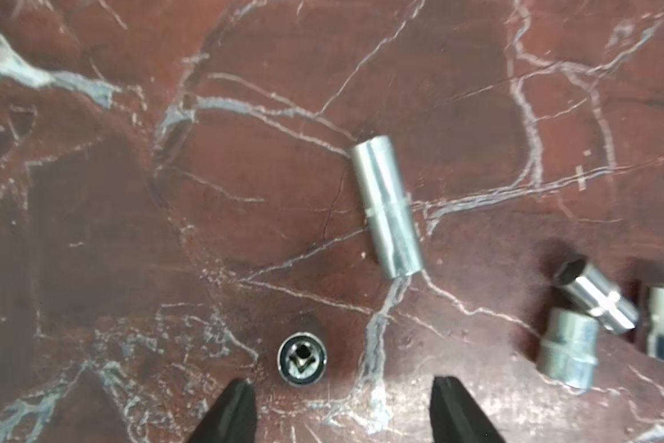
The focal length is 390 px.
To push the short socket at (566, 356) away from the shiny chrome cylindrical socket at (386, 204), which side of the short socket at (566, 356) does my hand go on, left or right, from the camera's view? Left
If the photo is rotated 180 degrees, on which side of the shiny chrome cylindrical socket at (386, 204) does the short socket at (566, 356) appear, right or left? Left
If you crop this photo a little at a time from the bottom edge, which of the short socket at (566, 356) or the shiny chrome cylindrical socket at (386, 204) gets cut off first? The short socket
